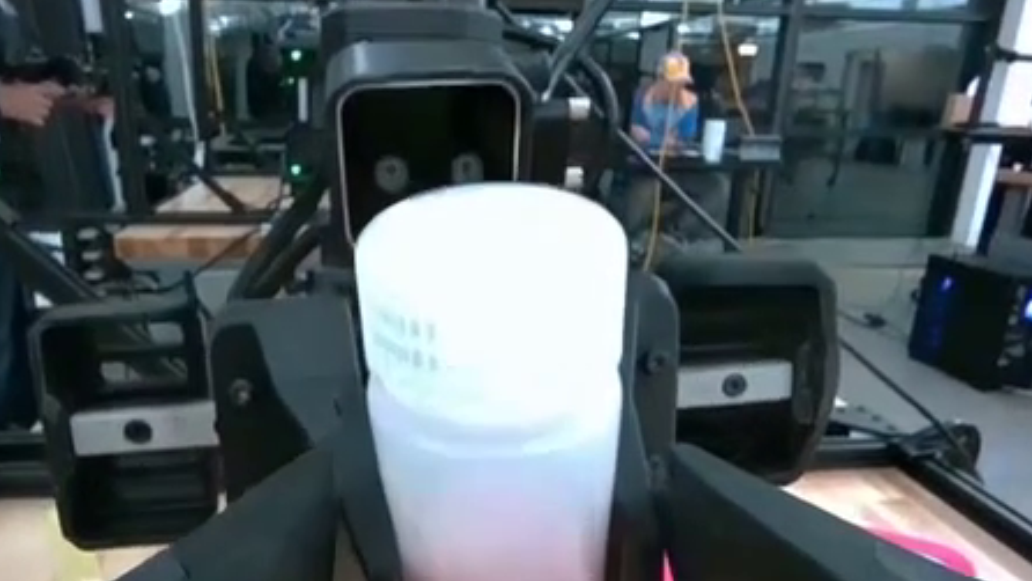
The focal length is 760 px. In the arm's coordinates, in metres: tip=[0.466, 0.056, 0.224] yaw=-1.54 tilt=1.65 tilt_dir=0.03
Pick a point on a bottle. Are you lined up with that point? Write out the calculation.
Bottle: pixel (491, 443)
Spot straight below the gripper: below the picture
Gap right in the picture ≈ -0.006 m
Gap up in the picture ≈ -0.019 m, after correcting for the viewing angle (in raw pixels, the point is above the landing spot)
Picture right, in the arm's axes = (cos(yaw), sin(yaw)) = (cos(-1.54), sin(-1.54)) = (0.031, -1.000)
Picture up, in the arm's axes = (-sin(yaw), cos(yaw)) = (1.000, 0.031)
Move = gap right × picture right + gap up × picture up = -0.006 × (0.031, -1.000) + (-0.019) × (1.000, 0.031) = (-0.019, 0.005) m
Target = tip + move = (0.466, 0.056) + (-0.019, 0.005) = (0.447, 0.061) m
Length of the move = √((-0.019)² + 0.005²) = 0.01965 m
Lined up (within 0.02 m)? 0.01965 < 0.02, so yes
